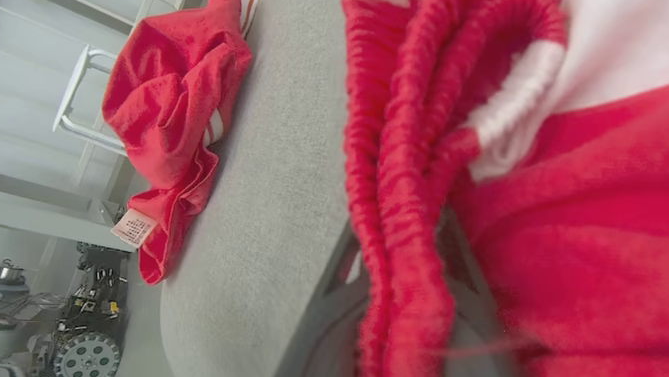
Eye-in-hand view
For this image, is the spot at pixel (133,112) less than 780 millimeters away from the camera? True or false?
True
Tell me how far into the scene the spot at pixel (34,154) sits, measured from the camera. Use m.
2.860 meters
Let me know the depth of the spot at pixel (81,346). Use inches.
94.0 inches
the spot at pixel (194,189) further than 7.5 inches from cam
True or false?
True
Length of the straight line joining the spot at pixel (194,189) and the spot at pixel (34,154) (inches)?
115.0 inches
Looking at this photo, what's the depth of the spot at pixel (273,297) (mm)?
245 millimeters
